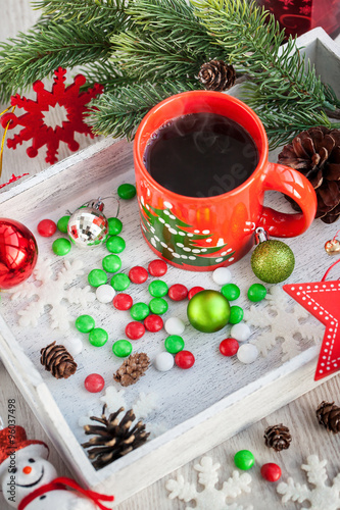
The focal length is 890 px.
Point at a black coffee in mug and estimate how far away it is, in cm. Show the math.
Position in the image: (201, 155)
Edges: (144, 157), (257, 153)
Size in the image = √((257 - 144)² + (157 - 153)²) = 113 px
Real size ≈ 7.5 cm
Distance = focal length × real size / size in the image = 890 × 7.5 / 113 = 59.1 cm
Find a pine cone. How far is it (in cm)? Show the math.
Position in the image: (113, 437)
Edges: (88, 453), (141, 421)
Size in the image = √((141 - 88)² + (453 - 421)²) = 62 px
Real size ≈ 3.8 cm
Distance = focal length × real size / size in the image = 890 × 3.8 / 62 = 54.5 cm
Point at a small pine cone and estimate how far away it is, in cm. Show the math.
Position in the image: (216, 75)
Edges: (198, 73), (235, 78)
Size in the image = √((235 - 198)² + (78 - 73)²) = 37 px
Real size ≈ 2.6 cm
Distance = focal length × real size / size in the image = 890 × 2.6 / 37 = 62.5 cm
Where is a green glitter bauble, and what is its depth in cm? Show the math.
Position in the image: (273, 261)
Edges: (254, 250), (291, 272)
Size in the image = √((291 - 254)² + (272 - 250)²) = 43 px
Real size ≈ 2.9 cm
Distance = focal length × real size / size in the image = 890 × 2.9 / 43 = 60.0 cm
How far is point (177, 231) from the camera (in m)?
0.582
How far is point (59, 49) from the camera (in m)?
0.665
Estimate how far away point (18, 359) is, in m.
0.557
